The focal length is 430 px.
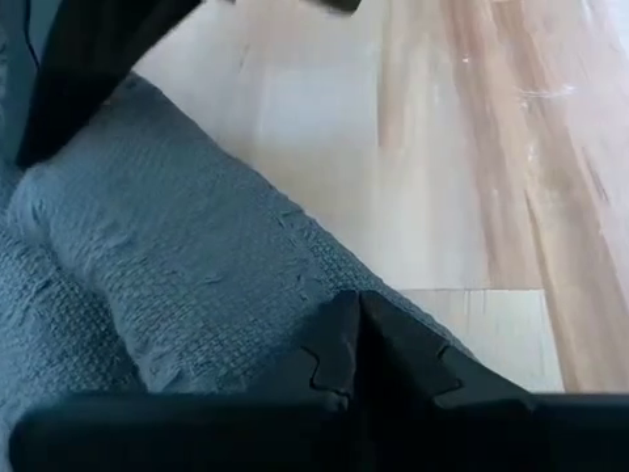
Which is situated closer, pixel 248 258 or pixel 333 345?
pixel 333 345

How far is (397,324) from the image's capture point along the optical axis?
8.3cm

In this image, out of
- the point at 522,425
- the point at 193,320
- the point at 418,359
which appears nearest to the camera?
the point at 522,425

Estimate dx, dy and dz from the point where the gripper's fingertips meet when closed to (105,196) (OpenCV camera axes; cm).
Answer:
(-7.3, -3.2, 1.5)

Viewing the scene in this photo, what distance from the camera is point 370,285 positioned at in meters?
0.10

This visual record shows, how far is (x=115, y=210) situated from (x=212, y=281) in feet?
0.13

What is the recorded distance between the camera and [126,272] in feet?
0.36

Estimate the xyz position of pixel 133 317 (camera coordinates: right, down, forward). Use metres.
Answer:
(-0.044, 0.020, 0.103)

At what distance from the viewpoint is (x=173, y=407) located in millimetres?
35

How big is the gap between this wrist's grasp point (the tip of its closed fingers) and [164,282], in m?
0.05

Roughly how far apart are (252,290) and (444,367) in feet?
0.18

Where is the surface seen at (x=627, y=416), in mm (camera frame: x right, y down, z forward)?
(26, 15, 34)

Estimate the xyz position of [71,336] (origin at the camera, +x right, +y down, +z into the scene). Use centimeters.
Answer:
(-6.3, 2.6, 11.0)

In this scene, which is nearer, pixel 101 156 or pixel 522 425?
pixel 522 425

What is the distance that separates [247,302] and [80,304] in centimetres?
4.8

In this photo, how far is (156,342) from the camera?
3.94 inches

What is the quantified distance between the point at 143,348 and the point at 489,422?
8.2 cm

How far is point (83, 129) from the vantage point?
0.14 m

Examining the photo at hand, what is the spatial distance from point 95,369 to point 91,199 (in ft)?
0.16

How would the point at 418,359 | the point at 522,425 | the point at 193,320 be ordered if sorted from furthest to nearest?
the point at 193,320
the point at 418,359
the point at 522,425

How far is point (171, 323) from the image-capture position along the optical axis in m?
0.10

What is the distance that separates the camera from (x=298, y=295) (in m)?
0.10

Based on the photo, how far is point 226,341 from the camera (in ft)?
0.33

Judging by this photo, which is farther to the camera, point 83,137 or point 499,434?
point 83,137

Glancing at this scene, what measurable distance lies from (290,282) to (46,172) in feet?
0.28
